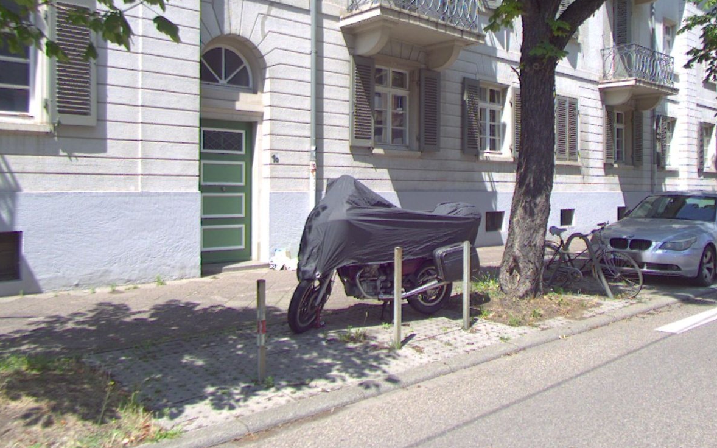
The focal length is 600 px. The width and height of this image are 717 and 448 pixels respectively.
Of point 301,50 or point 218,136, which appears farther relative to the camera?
point 218,136

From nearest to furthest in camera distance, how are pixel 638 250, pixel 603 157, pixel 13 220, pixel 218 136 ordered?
pixel 13 220
pixel 638 250
pixel 218 136
pixel 603 157

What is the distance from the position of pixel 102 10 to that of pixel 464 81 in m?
10.6

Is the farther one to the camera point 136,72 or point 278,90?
point 278,90

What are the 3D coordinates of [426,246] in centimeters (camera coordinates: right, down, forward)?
(73, 23, 652)

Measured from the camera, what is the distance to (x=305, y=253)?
608 centimetres

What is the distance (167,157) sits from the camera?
869 cm

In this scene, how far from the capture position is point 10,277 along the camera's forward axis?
24.9ft

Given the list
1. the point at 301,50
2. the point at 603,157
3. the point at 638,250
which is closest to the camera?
the point at 638,250

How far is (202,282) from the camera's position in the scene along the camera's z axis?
863 centimetres

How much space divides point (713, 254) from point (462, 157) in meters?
5.34

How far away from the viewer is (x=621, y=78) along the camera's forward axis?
18223 mm

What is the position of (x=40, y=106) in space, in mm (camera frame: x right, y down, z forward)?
(-4066, -1447, 7584)

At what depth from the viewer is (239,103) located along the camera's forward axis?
389 inches

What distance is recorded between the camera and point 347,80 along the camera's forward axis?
1115cm

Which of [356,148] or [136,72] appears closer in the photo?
[136,72]

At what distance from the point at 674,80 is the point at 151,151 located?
62.3ft

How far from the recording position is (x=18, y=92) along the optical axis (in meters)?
7.71

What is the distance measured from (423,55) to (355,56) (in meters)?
1.99

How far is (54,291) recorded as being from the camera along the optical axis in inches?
304

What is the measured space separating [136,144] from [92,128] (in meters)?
0.62

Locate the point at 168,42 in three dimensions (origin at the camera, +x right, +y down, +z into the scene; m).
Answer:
(-2.77, -2.53, 8.59)

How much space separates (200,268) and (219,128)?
2.27m
